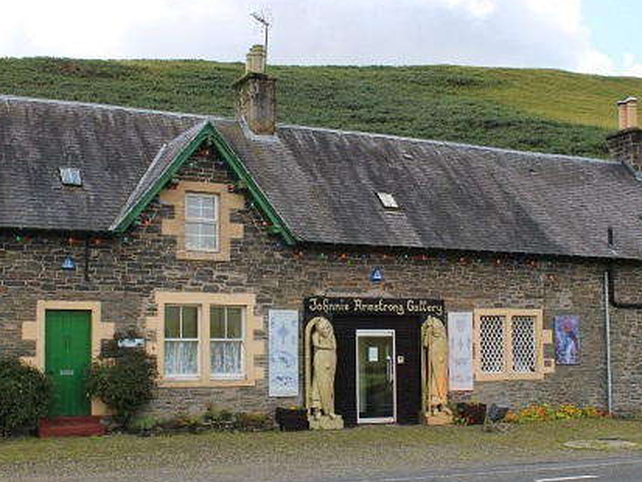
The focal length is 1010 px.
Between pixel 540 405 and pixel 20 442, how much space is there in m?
11.6

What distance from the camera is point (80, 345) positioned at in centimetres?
1877

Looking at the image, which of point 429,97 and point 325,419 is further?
point 429,97

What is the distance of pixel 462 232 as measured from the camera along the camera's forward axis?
74.0 feet

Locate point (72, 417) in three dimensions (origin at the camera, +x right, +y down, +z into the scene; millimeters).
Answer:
(-4514, 3205, 18328)

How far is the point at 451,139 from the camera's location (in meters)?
60.6

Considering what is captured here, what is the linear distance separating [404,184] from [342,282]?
376 cm

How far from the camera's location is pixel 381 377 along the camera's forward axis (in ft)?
69.9

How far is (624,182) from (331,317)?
37.8 feet

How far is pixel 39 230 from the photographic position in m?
18.3

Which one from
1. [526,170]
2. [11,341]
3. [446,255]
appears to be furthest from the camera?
[526,170]

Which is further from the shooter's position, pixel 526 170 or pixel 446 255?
pixel 526 170

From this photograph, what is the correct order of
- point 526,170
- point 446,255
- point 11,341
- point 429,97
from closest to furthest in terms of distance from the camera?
point 11,341
point 446,255
point 526,170
point 429,97

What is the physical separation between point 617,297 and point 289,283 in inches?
340

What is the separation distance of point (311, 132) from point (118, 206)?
21.0 ft

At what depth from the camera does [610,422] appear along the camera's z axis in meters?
22.5

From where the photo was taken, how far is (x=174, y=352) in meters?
19.6

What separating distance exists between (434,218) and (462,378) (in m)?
3.64

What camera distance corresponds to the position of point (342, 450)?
17.0 m

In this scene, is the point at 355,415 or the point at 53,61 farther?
the point at 53,61

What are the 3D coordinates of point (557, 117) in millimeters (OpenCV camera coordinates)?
(16971, -8862, 72652)

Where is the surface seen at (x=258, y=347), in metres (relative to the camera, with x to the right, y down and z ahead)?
(-1.24, 2.12, 20.10)

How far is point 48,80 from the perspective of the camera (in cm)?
7289
